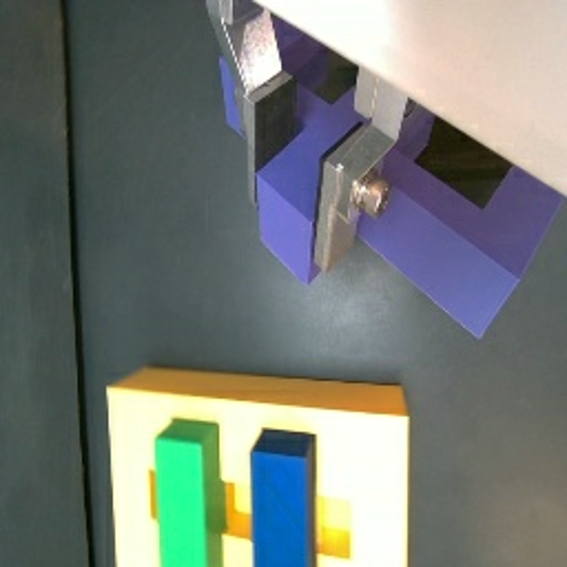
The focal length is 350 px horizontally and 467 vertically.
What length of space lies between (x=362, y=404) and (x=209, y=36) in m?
0.256

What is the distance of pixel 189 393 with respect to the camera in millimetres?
268

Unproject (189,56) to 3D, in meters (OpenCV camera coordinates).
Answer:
(-0.076, -0.150, 0.299)

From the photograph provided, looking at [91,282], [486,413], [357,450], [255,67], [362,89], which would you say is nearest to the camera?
[362,89]

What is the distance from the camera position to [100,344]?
0.344m

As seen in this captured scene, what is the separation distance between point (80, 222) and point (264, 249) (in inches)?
7.52

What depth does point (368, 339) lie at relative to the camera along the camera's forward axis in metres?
0.277

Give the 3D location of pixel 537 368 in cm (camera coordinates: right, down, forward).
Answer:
(18.8, 4.5, 24.7)

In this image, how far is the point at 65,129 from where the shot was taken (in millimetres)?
327

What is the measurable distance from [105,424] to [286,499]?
22.3 cm

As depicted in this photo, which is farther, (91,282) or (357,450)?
(91,282)

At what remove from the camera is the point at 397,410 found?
0.229 metres

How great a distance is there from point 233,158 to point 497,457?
272 millimetres

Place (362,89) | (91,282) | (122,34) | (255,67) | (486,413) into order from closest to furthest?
(362,89)
(255,67)
(486,413)
(122,34)
(91,282)

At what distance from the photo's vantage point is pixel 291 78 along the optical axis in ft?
0.464

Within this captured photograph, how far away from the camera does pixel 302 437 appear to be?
9.22 inches

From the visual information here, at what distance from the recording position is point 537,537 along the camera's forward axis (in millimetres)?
255

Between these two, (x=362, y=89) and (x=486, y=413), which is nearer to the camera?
(x=362, y=89)

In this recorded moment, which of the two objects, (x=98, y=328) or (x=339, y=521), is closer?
(x=339, y=521)

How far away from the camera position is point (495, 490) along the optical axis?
260mm

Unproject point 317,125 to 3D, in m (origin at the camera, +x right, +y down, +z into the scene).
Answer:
(0.020, -0.058, 0.166)

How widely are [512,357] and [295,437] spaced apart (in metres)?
0.165

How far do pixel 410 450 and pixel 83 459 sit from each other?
32.4 cm
